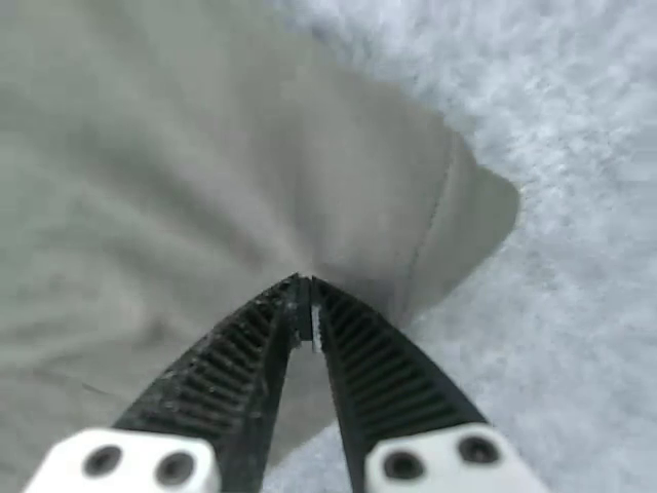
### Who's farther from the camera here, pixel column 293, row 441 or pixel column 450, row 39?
pixel column 293, row 441

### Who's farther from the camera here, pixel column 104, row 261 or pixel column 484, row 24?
pixel column 104, row 261

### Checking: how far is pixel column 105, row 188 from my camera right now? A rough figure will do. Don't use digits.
one hundred twenty-nine millimetres

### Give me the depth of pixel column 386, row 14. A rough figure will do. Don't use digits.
one hundred twelve millimetres

